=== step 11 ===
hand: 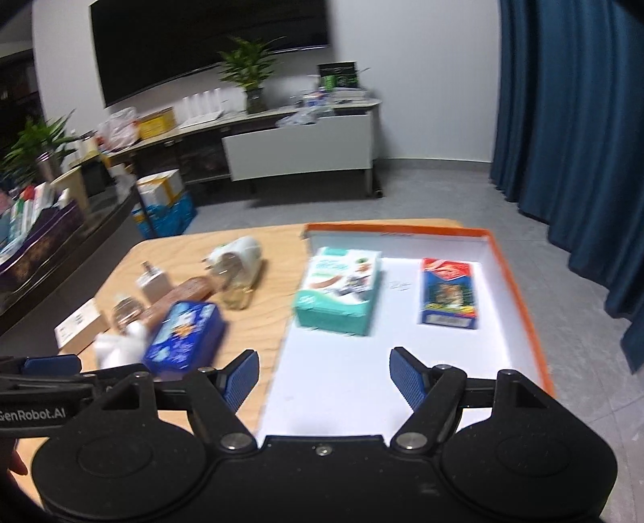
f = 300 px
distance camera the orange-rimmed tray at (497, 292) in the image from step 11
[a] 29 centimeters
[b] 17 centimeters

a

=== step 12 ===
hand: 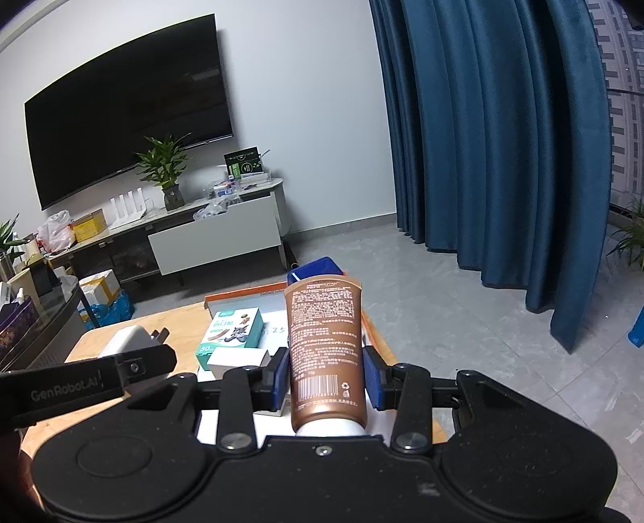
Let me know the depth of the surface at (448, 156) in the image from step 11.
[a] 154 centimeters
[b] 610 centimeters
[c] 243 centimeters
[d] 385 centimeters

a

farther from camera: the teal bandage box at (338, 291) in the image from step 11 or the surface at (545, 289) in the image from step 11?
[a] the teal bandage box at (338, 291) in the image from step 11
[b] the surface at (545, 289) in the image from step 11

b

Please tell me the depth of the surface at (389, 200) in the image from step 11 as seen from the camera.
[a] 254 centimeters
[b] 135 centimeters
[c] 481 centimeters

b

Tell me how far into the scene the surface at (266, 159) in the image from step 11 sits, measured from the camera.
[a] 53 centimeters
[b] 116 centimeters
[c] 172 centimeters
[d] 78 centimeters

b

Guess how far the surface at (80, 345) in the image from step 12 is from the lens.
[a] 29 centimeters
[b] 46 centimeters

b

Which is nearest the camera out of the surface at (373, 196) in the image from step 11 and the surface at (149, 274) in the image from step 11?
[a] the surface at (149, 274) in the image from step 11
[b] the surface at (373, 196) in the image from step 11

a

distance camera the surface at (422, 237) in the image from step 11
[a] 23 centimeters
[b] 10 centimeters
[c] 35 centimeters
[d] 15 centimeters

c

